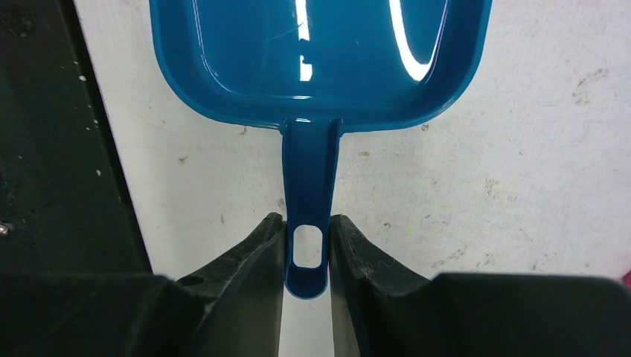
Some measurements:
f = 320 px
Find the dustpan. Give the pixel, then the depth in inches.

[320, 52], 5.5 in

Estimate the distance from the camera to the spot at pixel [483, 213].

Around 9.8 in.

